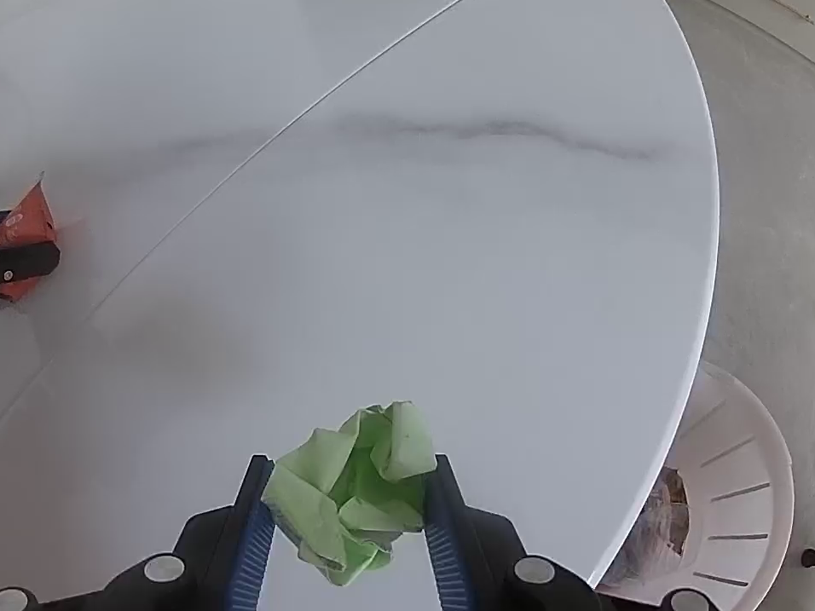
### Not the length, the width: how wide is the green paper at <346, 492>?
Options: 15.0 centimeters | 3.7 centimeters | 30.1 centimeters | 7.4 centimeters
3.7 centimeters

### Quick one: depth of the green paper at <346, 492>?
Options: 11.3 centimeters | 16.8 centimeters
11.3 centimeters

